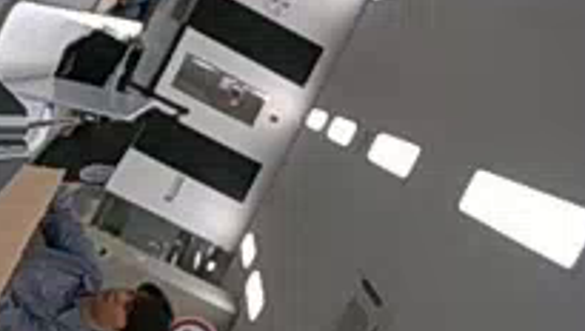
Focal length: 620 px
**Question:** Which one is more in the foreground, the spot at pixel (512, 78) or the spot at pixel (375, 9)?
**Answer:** The spot at pixel (512, 78).

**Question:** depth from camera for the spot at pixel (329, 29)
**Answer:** 31.3 ft.

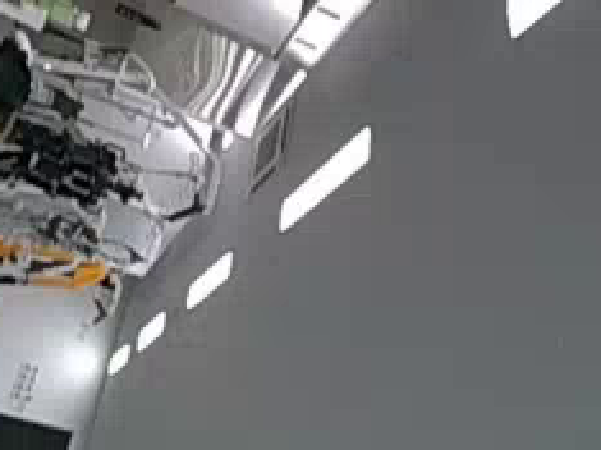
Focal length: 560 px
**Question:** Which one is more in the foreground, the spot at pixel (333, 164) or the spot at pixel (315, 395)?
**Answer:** The spot at pixel (315, 395).

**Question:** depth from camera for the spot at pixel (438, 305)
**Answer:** 8.4 ft.

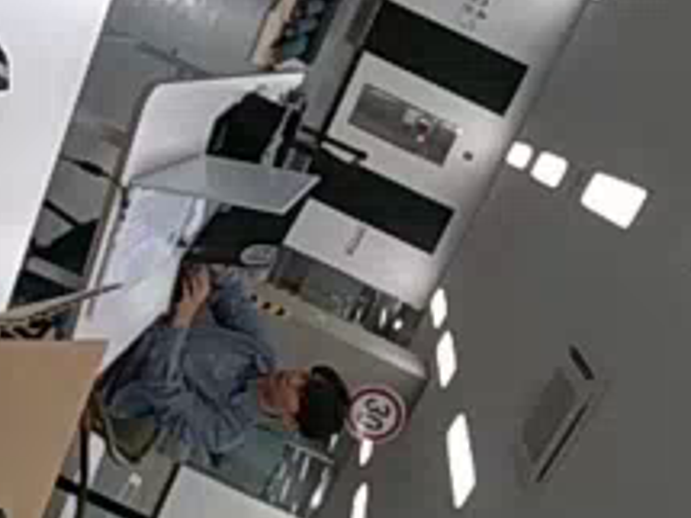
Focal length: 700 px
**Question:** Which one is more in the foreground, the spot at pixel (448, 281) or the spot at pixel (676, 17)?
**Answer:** The spot at pixel (676, 17).

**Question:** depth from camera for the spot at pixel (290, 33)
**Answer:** 16.1 ft.

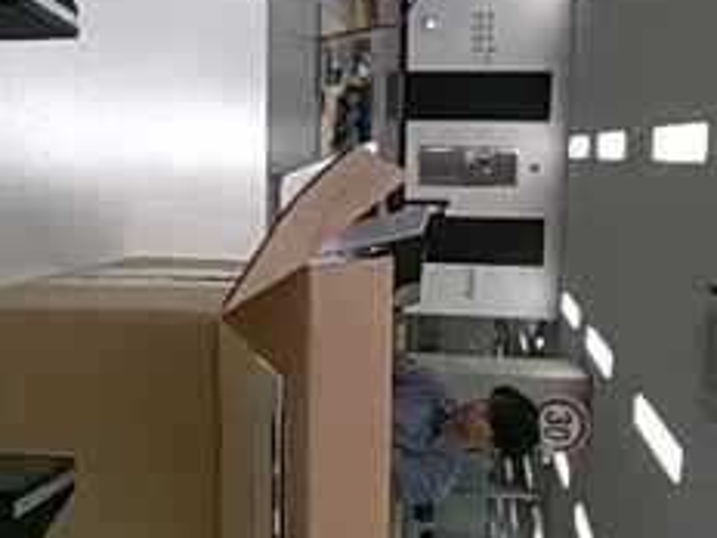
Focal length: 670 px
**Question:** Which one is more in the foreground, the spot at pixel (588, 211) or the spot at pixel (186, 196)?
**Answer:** The spot at pixel (186, 196).

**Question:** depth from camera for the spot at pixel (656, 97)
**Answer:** 18.0 ft.

